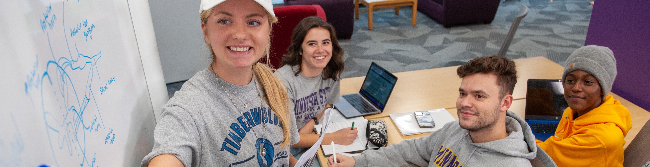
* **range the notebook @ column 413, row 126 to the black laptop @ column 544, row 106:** 1.7 feet.
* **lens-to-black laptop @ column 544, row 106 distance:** 5.3 feet.
